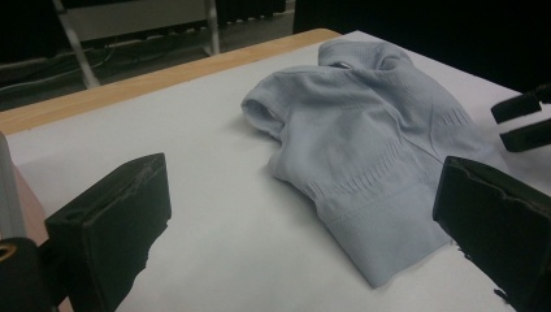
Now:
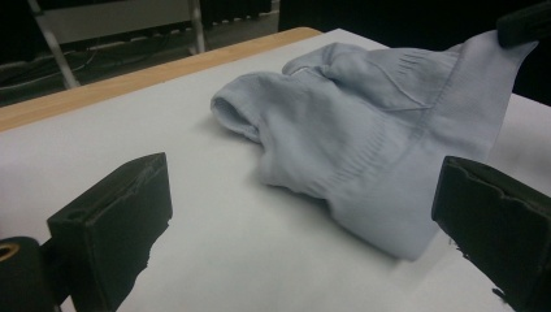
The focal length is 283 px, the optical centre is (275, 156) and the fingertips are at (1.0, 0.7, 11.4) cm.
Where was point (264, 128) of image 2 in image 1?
[289, 127]
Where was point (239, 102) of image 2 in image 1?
[271, 99]
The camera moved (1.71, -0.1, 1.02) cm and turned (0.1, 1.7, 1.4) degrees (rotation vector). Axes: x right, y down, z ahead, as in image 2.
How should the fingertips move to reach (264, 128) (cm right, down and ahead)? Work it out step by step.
Match in image 1: (289, 127)
Lens distortion: small
Corrected for the turn = (289, 127) rotated by (-0.1, -1.7, -1.4) degrees = (280, 127)
Shift in x = 280 - 264 = 16 px
Pixels from centre = 280 - 275 = 5 px
Depth = (focal length · move right - pixels from centre · move ahead) / shift = (283 · 1.71 - 5 · 1.02) / 16 = (483.93 - 5.1) / 16 = 478.83 / 16 = 29.9 cm
Right of the camera = (x - centre x) · depth / focal length = (264 - 275) · 29.9 / 283 = -1.2 cm
Down from the camera = (y - centre y) · depth / focal length = (128 - 156) · 29.9 / 283 = -3.0 cm
From the fingertips = (right, down, depth) - fingertips = (-1.2, -3.0, 29.9) - (1.0, 0.7, 11.4) = (-2.2, -3.7, 18.5) cm
Between the fingers? no
